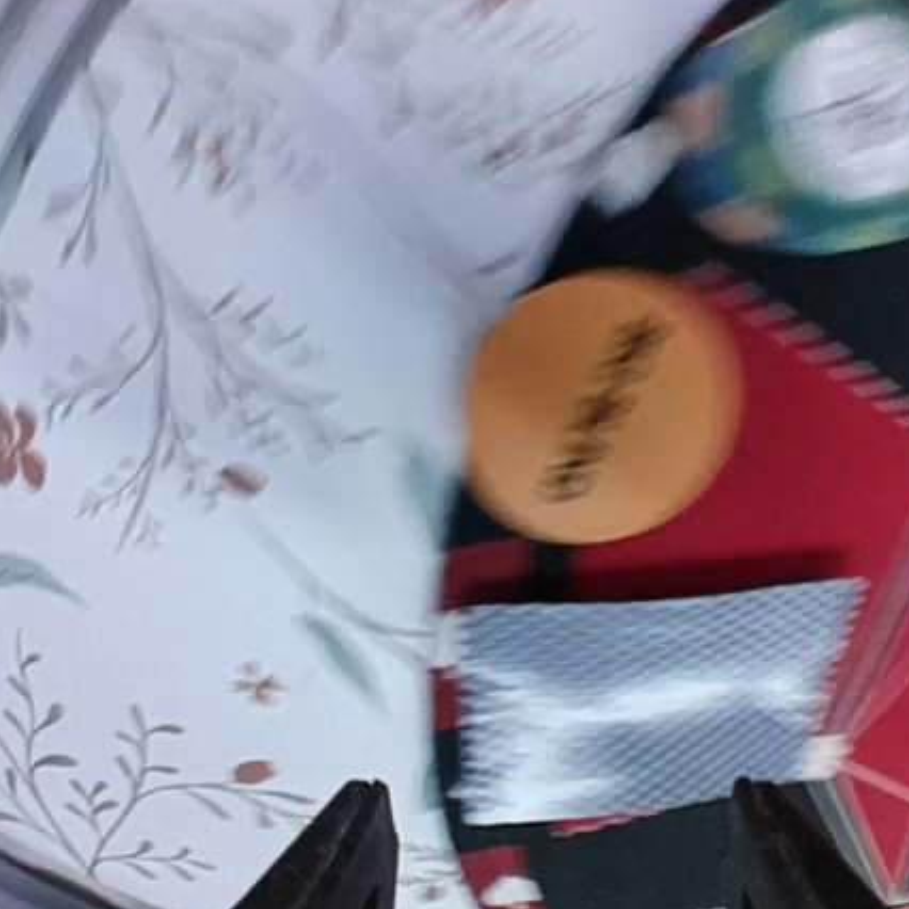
Is the orange BIG BLIND button inside 18 centimeters of the manipulator's finger tips? (yes/no)
=> Yes
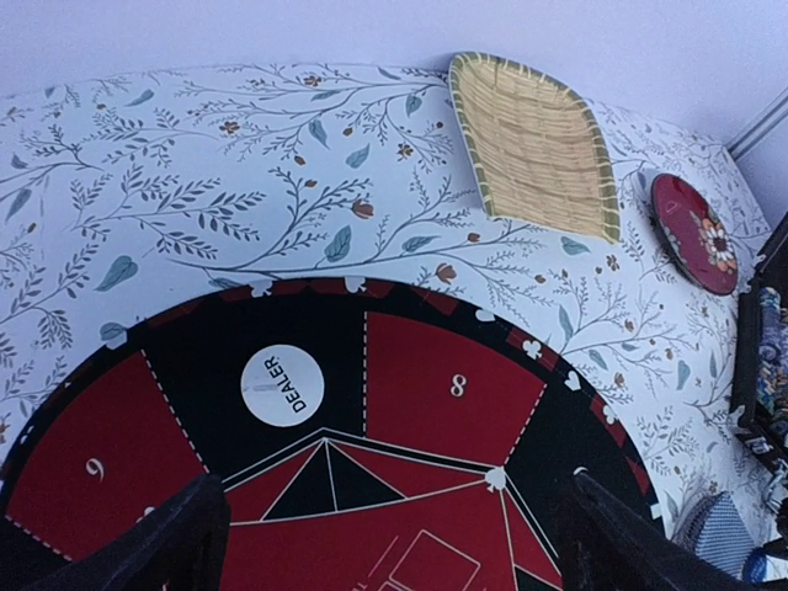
Is the woven straw basket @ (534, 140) inside 80 centimeters of the manipulator's finger tips? (yes/no)
=> Yes
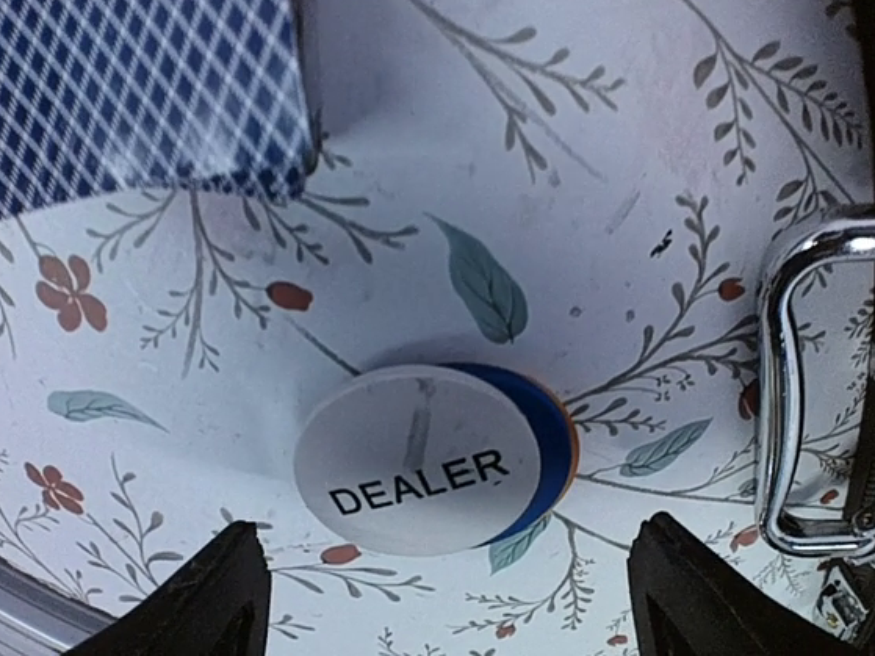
Is the white DEALER button inside 4 centimeters of the manipulator's finger tips? (yes/no)
=> Yes
